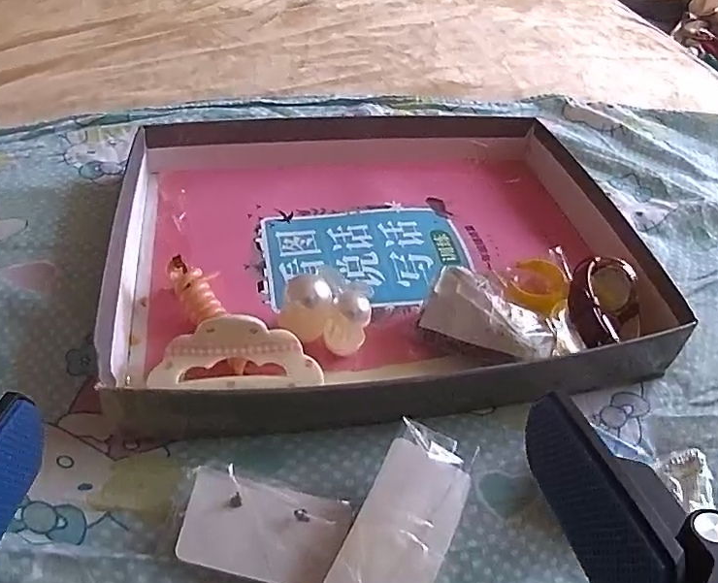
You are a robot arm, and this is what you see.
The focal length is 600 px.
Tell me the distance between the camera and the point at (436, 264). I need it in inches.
It's about 14.0 inches away.
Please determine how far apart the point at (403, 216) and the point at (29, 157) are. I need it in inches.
About 11.1 inches, straight-line.
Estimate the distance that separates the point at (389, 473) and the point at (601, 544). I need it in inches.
Estimated: 5.9 inches.
